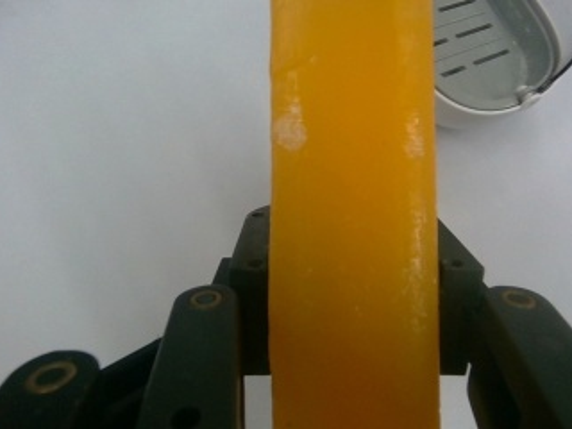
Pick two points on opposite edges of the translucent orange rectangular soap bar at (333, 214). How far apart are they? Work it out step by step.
Real span ≈ 3.0 cm
Endpoints: (272, 215), (435, 213)
Apparent span = √((435 − 272)² + (215 − 213)²) = 163 px
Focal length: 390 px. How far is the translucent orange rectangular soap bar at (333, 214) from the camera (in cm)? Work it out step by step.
Distance from the camera = focal length × real span ÷ apparent span = 390 × 3.0 ÷ 163 = 7.2 cm
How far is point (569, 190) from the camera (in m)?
0.21
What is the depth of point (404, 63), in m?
0.07
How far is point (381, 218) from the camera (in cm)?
6.9
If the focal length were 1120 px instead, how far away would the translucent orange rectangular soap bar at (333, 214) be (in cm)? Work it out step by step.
Distance from the camera = focal length × real span ÷ apparent span = 1120 × 3.0 ÷ 163 = 20.6 cm
